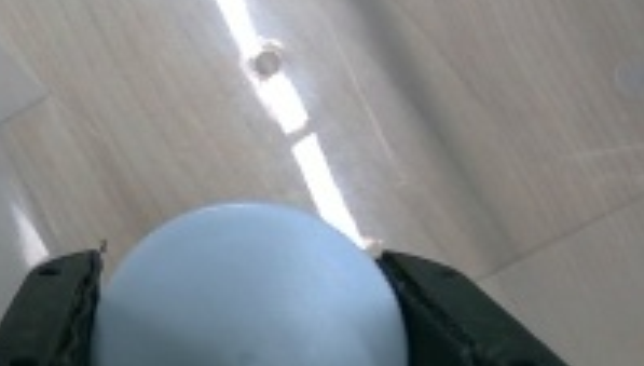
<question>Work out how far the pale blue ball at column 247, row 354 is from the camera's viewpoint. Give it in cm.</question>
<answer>Close to 7 cm.</answer>
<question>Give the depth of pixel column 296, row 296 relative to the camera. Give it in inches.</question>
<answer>Pixel column 296, row 296 sits about 3 in away.</answer>
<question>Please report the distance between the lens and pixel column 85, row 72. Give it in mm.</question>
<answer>Pixel column 85, row 72 sits about 172 mm away.</answer>
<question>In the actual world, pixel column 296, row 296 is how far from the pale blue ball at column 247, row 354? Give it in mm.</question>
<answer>It's about 9 mm.</answer>
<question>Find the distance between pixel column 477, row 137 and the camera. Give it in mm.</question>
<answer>Depth: 188 mm.</answer>
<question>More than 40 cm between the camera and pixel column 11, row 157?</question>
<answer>Nope.</answer>
